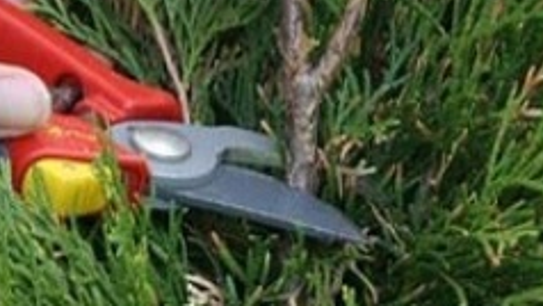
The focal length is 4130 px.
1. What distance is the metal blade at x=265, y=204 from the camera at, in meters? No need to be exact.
1.09 meters
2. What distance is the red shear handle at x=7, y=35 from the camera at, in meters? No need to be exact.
1.15 meters
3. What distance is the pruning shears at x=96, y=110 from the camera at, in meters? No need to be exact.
1.12 meters
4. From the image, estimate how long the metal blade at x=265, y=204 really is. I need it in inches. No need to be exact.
2 inches
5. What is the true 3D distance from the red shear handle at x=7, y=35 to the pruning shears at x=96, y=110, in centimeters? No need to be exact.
4 centimeters
